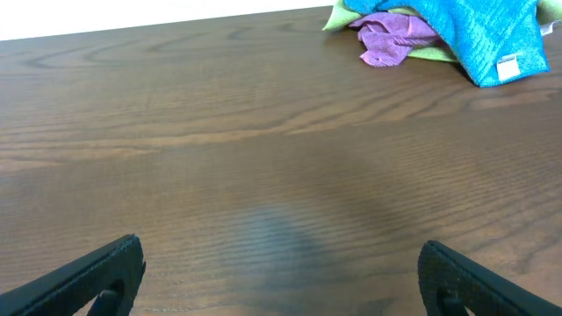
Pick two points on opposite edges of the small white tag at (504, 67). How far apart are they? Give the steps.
Actual span ≈ 2.4 cm
Edges: (497, 69), (517, 65)
Apparent span = √((517 − 497)² + (69 − 65)²) = 20 px
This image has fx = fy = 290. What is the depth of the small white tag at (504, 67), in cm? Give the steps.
Depth = focal length × actual span ÷ apparent span = 290 × 2.4 ÷ 20 = 34.8 cm
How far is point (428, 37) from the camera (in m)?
0.386
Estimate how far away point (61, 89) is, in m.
0.402
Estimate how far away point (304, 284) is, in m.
0.210
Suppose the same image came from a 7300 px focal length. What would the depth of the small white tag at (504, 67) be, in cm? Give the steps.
Depth = focal length × actual span ÷ apparent span = 7300 × 2.4 ÷ 20 = 876.0 cm
